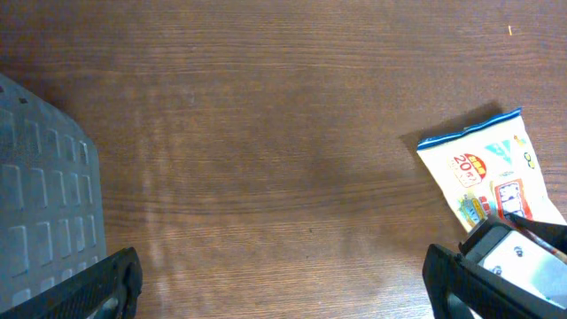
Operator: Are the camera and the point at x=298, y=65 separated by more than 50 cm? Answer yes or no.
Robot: No.
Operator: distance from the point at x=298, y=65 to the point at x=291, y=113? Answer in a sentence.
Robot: The distance from the point at x=298, y=65 to the point at x=291, y=113 is 6.1 cm.
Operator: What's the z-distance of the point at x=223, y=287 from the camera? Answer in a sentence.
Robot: In camera coordinates, the point at x=223, y=287 has a depth of 30.8 cm.
